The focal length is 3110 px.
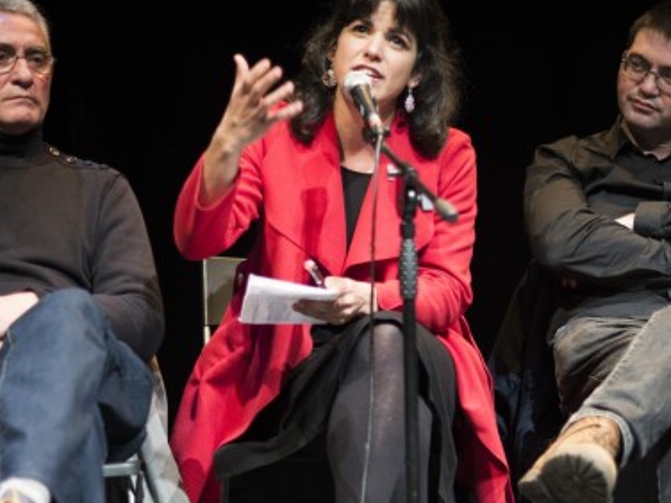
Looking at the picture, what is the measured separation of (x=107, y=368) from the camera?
19.6 ft

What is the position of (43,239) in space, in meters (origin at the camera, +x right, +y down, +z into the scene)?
(-0.64, -0.03, 6.84)

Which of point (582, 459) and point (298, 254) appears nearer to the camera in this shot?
point (582, 459)

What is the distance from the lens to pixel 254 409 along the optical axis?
263 inches

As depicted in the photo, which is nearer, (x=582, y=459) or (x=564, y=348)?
(x=582, y=459)

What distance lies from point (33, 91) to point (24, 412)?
1.76m

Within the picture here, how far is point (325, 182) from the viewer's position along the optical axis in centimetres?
713

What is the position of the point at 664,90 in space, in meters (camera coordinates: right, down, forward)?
(0.81, -0.40, 7.64)

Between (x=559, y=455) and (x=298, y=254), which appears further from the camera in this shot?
(x=298, y=254)

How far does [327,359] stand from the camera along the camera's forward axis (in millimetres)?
6477

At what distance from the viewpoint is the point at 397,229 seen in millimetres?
7029

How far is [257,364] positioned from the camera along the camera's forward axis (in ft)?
22.3

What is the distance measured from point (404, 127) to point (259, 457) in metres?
1.19

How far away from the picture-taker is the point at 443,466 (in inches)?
250

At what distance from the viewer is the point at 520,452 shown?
23.7ft

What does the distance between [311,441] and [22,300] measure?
70 cm

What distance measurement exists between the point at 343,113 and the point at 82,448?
1.93 m

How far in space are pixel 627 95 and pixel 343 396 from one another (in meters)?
1.74

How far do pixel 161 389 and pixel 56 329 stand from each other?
4.31 feet

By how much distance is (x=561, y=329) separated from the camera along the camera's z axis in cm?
712

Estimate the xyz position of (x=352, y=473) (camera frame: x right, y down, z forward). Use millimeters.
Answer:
(33, 432, 6039)
